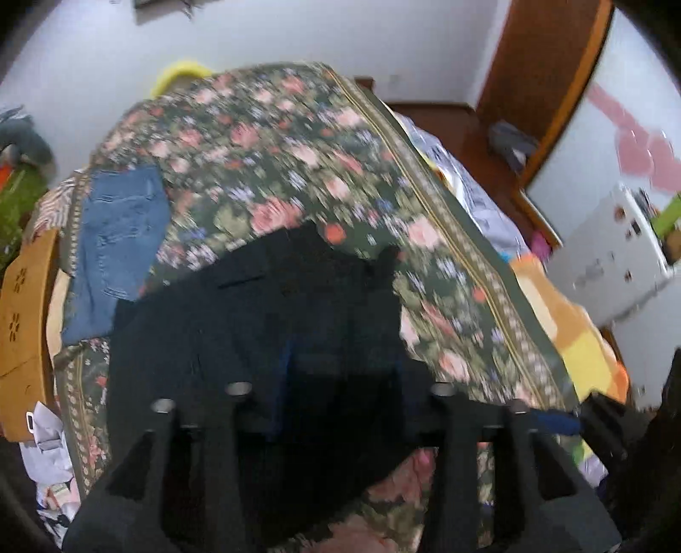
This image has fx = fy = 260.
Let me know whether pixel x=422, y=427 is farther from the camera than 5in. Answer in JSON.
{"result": false}
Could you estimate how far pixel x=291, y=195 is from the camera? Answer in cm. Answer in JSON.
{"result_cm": 31.0}
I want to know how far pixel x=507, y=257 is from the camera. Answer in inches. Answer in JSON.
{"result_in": 14.7}
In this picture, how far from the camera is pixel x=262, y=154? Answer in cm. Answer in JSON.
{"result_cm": 33.0}
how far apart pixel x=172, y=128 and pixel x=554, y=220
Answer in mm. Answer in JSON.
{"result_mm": 1597}
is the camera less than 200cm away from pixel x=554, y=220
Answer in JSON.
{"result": true}
